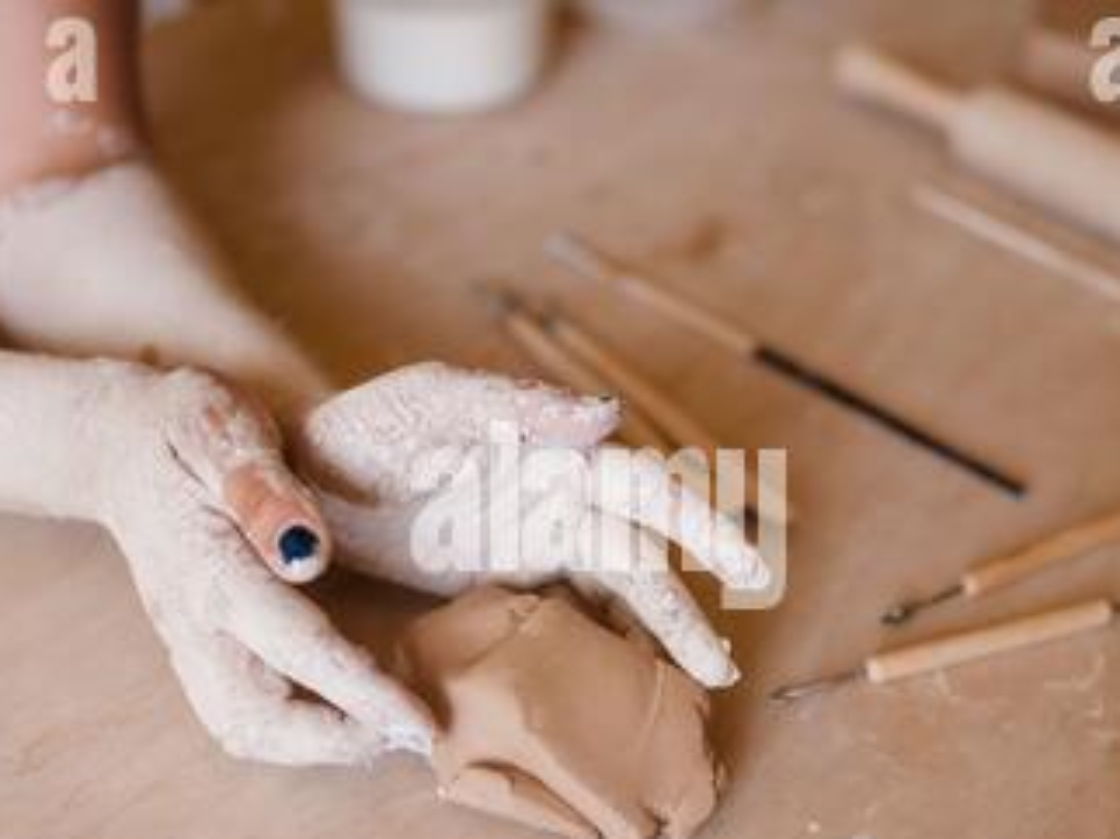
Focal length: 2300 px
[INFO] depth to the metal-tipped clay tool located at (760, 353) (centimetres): 80.4
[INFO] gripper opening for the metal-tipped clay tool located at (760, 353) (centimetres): 0.7
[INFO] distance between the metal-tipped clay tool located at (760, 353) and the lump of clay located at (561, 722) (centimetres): 21.7
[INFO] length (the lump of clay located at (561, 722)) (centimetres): 9.7
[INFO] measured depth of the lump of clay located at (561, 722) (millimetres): 634
